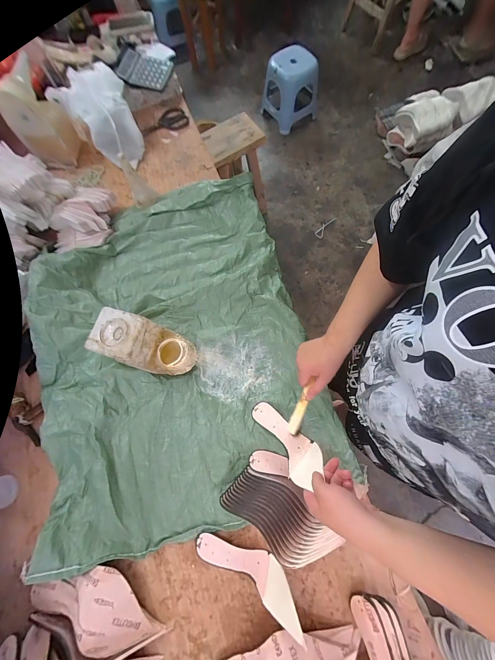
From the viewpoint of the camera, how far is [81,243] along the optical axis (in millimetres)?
642

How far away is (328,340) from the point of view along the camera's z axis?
47.2cm

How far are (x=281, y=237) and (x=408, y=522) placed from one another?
1388mm

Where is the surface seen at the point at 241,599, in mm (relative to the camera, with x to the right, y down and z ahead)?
(-12, 530, 479)

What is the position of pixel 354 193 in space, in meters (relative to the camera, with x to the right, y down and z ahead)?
(0.651, -0.831, 1.481)

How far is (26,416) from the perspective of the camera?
0.561 meters

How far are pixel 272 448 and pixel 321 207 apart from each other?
1.451m

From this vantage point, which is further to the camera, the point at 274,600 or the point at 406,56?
the point at 406,56

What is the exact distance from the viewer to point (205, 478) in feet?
1.730

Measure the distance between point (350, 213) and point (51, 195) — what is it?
1463mm

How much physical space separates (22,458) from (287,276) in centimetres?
126.4

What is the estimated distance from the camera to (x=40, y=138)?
67.0cm

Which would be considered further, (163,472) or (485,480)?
(163,472)

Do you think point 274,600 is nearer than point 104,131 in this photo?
Yes

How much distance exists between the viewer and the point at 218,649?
0.459 metres

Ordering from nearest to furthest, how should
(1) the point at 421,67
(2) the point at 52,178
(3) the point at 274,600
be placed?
(3) the point at 274,600 → (2) the point at 52,178 → (1) the point at 421,67

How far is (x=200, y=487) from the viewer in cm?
53.6

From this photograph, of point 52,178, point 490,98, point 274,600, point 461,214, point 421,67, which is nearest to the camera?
point 461,214

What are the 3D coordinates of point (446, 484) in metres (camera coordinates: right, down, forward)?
(0.209, 0.162, 0.255)

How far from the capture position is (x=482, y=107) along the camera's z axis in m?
1.204

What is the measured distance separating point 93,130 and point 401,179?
162.4cm

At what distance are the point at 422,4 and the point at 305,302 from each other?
160.4cm

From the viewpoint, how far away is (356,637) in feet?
1.490
